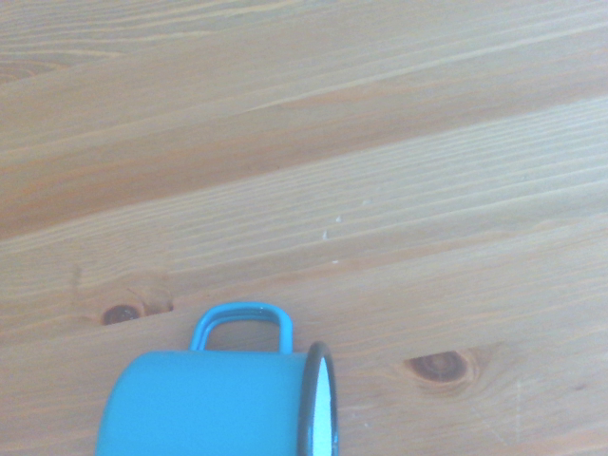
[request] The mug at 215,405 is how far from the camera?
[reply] 8.2 inches
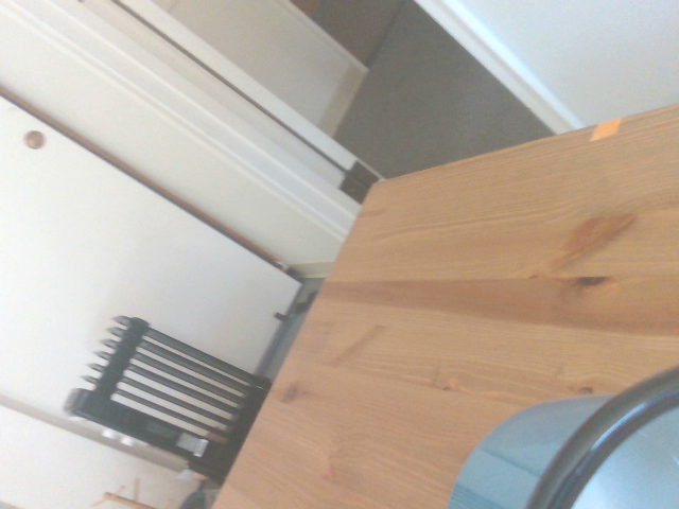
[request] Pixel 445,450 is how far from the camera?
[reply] 17.4 inches
